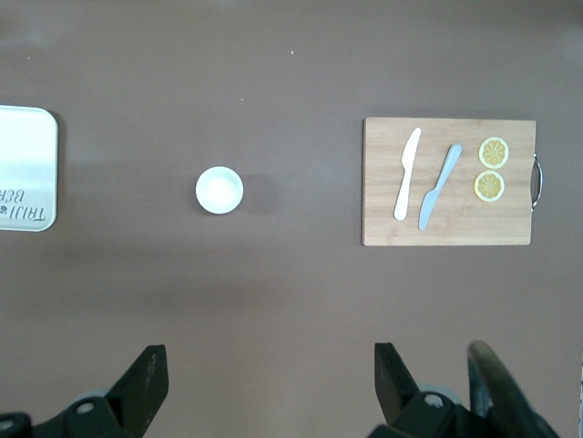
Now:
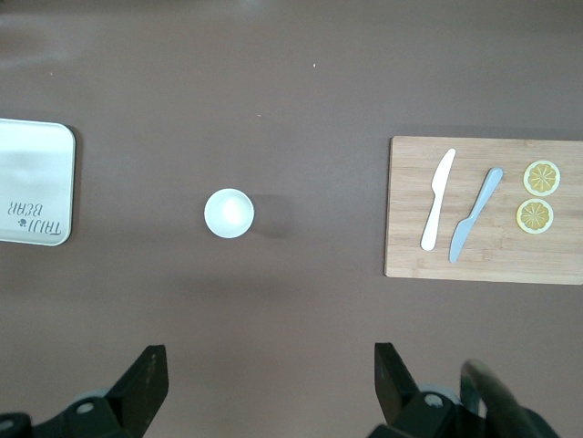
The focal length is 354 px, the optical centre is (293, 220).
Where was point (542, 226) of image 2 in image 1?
[495, 195]
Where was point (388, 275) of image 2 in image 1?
[366, 244]
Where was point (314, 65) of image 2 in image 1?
[292, 52]
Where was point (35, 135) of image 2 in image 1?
[13, 120]
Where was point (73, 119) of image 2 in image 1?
[54, 104]
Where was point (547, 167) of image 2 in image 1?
[497, 143]
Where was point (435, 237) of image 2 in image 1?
[406, 208]
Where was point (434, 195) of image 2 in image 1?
[403, 170]
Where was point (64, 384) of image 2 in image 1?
[54, 370]
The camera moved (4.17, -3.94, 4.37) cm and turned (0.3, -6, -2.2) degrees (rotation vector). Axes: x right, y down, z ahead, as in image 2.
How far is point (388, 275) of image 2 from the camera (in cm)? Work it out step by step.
Match in image 1: (366, 244)
Lens distortion: small
Without the rotation = (366, 244) rotated by (-0.3, 6, 2.2) degrees = (405, 250)
Disparity in y = 250 - 275 = -25 px
Pixels from centre = 250 - 220 = 30 px
Depth = (focal length · move down - pixels from centre · move ahead) / disparity = (354 · (-3.94) - 30 · 4.37) / (-25) = (-1394.76 - 131.1) / (-25) = -1525.86 / (-25) = 61.0 cm
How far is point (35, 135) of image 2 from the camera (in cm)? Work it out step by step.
Match in image 1: (13, 120)
Lens distortion: small
Without the rotation = (13, 120) rotated by (-0.3, 6, 2.2) degrees = (73, 120)
Disparity in x = 73 - 35 = 38 px
Pixels from centre = 73 - 293 = -220 px
Depth = (focal length · move right - pixels from centre · move ahead) / disparity = (354 · 4.17 - (-220) · 4.37) / 38 = (1476.18 - (-961.4)) / 38 = 2437.58 / 38 = 64.1 cm
